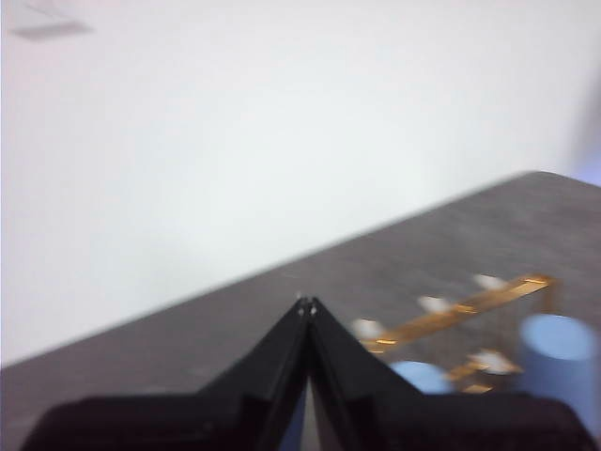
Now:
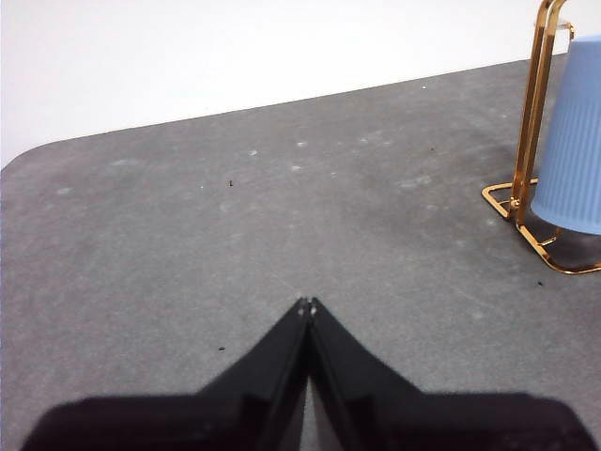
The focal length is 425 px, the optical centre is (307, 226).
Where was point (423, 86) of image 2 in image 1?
[287, 279]
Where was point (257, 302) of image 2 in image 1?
out of view
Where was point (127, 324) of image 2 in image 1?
out of view
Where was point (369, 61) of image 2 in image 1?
[239, 261]
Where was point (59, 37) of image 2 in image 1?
out of view
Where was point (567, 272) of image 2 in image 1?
out of view
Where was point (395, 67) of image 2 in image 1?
[262, 260]
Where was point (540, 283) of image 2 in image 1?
out of view
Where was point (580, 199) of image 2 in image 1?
out of view
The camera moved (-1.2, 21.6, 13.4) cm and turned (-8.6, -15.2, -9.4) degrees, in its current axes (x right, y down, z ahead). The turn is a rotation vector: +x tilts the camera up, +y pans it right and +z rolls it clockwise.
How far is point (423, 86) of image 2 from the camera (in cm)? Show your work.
Match in image 1: (287, 279)
Lens distortion: small
Corrected for the turn = (287, 279) rotated by (8.6, 15.2, 9.4) degrees = (397, 221)
Parallax in y = 221 - 86 = 135 px
Pixels from centre = 221 - 226 = -5 px
Depth = (focal length * move down - pixels from centre * move ahead) / parallax = (425 * 21.6 - (-5) * 13.4) / 135 = (9180 - (-67)) / 135 = 9247 / 135 = 68.5 cm
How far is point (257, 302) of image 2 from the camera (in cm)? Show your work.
Match in image 1: out of view, so can't triangulate
Estimated depth ~ 32.1 cm
